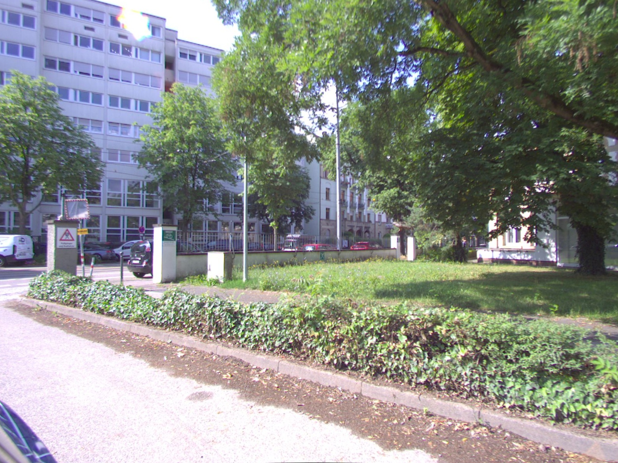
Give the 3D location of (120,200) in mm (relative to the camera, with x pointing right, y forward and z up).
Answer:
(-21290, 44171, 3465)

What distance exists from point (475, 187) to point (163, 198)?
34.3 meters

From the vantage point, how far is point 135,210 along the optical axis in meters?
40.7

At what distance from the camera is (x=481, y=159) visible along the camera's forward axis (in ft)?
33.6

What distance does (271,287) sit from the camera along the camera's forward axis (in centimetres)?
1038

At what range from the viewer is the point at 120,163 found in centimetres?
4027

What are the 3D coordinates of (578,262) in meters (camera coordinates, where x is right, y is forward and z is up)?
(14.70, 20.69, -1.65)

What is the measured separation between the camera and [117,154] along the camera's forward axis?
40.2 m

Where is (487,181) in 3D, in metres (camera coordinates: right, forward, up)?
(4.79, 10.23, 1.30)

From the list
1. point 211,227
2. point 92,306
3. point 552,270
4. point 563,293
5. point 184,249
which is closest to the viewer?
point 92,306

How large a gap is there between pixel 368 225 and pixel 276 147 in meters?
66.7

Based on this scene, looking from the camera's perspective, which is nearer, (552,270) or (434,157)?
(434,157)

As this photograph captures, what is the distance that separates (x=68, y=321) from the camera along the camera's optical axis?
22.6ft

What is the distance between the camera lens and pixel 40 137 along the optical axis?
23888 mm

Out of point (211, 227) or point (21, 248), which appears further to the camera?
point (211, 227)

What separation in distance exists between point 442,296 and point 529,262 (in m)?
16.7

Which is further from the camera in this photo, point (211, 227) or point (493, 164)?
point (211, 227)

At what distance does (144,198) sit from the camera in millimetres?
41101

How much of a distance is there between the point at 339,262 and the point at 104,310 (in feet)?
45.7

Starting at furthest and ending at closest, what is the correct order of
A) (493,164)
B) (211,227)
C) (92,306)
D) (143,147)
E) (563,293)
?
(211,227), (143,147), (493,164), (563,293), (92,306)

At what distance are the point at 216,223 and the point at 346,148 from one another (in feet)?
145

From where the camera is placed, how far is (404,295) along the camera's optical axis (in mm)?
8521

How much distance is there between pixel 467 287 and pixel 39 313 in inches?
375
